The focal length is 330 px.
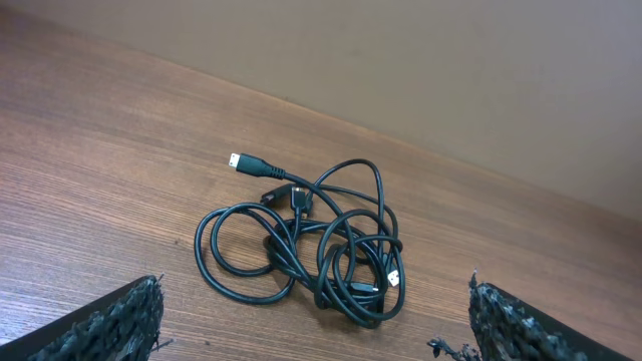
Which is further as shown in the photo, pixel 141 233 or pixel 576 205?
pixel 576 205

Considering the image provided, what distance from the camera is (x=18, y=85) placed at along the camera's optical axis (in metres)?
0.37

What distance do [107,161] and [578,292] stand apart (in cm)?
57.2

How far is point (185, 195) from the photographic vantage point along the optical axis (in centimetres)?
32.1

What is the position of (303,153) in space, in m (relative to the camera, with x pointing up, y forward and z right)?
(0.039, 0.459, -0.026)

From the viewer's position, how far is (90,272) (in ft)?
0.75

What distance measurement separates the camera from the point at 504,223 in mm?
492

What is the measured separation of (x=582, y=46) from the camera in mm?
521

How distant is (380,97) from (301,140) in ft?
0.63

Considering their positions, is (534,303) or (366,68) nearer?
(534,303)

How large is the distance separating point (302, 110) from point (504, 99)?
14.18 inches

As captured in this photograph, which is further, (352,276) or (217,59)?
(217,59)

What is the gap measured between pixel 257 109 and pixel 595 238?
619mm

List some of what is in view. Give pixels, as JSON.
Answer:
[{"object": "cables", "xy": [312, 246]}]

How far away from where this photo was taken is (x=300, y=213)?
1.077ft

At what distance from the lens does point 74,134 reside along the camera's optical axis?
1.102 ft

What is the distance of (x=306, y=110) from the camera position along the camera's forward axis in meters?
0.58

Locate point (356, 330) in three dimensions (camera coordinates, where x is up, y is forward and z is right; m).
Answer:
(-0.121, 0.264, 0.028)
